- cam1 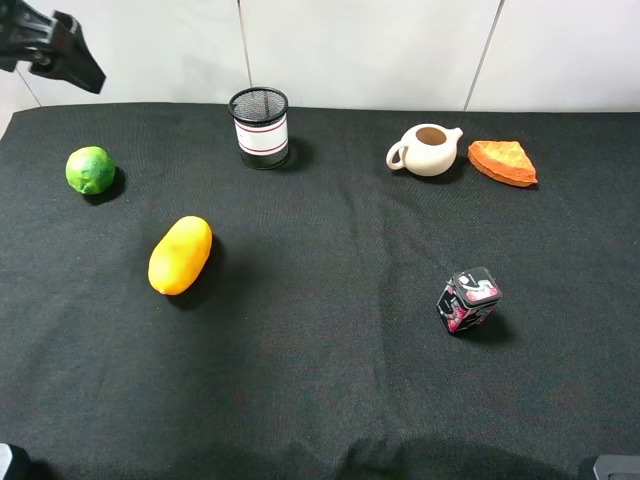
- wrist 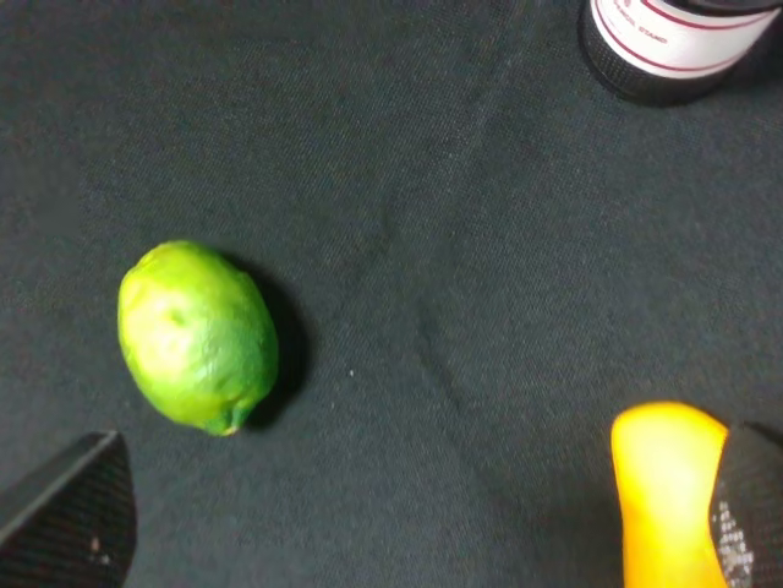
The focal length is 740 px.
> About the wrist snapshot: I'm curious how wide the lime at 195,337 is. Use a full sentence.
The real width of the lime at 195,337 is roughly 7.7 cm.
